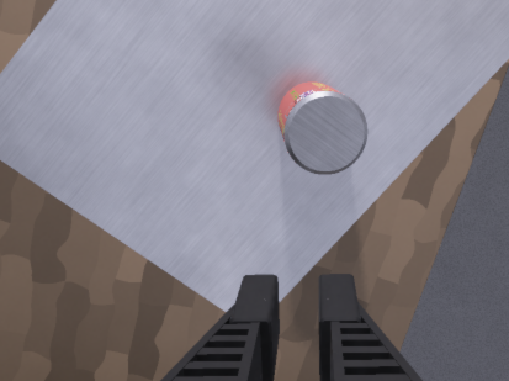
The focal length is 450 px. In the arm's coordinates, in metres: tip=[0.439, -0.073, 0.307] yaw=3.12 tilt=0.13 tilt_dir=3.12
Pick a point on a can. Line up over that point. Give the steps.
Can: at (322, 128)
Spot straight below the gripper: (262, 105)
Error right in the image ≈ 0.048 m
Error up in the image ≈ -0.007 m
Image right, in the arm's axes = (cos(yaw), sin(yaw)) = (cos(3.12), sin(3.12)) = (-1.000, 0.022)
Image up, in the arm's axes = (-sin(yaw), cos(yaw)) = (-0.022, -1.000)
Move = error right · image right + error up · image up = 0.048 · (-1.000, 0.022) + (-0.007) · (-0.022, -1.000) = (-0.048, 0.008) m
Target = tip + move = (0.439, -0.073) + (-0.048, 0.008) = (0.391, -0.065) m
Distance to move = √((-0.048)² + 0.008²) = 0.049 m
Lined up already (within 0.02 m)? 0.049 ≥ 0.02, so no
